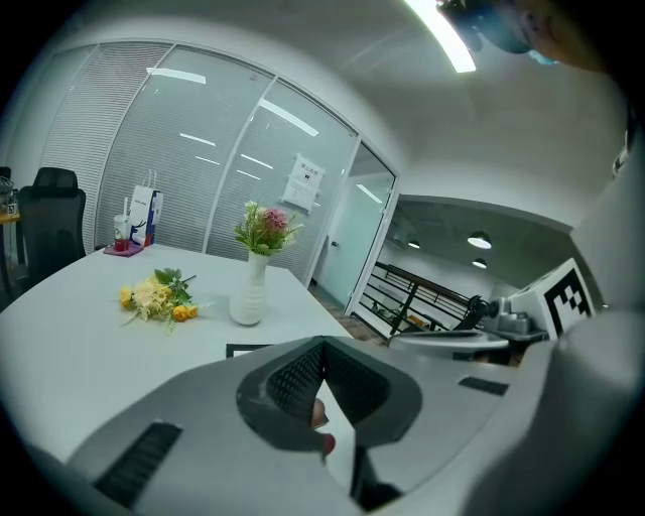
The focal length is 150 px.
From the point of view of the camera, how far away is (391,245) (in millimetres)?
4089

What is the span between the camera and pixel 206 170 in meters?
0.946

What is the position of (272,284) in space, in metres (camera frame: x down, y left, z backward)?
(0.119, 0.239, -0.711)

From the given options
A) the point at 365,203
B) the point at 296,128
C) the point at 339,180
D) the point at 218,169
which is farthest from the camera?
the point at 365,203

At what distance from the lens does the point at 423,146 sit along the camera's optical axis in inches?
77.92

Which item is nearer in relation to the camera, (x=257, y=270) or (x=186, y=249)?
(x=257, y=270)

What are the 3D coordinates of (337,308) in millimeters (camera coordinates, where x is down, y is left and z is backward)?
(844, -264, -2543)

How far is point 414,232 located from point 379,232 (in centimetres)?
211.7

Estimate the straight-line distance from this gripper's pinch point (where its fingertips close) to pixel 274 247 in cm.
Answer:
30.8

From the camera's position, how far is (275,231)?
1.144 ft

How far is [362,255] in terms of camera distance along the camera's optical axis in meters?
2.331

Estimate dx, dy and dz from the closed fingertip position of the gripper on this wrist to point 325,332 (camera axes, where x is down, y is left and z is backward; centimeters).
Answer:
(18.8, -0.3, -36.9)

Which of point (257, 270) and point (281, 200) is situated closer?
point (257, 270)

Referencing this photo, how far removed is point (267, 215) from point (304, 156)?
1367 mm

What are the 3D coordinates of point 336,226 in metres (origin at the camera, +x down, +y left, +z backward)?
(-0.675, -0.282, -2.952)

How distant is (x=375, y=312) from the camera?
2.471m

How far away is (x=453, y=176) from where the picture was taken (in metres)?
1.593

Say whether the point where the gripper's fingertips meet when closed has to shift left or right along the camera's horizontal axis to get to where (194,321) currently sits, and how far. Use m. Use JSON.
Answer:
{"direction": "left", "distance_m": 0.329}

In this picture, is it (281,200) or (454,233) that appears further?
(454,233)

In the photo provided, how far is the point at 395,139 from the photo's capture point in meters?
1.837

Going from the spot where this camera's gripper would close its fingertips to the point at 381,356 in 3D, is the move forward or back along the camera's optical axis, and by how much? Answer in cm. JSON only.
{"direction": "back", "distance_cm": 3.9}

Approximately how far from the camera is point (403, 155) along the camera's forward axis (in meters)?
2.019

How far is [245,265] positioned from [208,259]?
0.210m

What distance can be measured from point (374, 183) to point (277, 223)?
2583mm

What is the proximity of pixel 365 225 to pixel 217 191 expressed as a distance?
2074mm

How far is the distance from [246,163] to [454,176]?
2589 mm

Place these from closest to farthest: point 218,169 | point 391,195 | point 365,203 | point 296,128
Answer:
point 218,169 → point 296,128 → point 391,195 → point 365,203
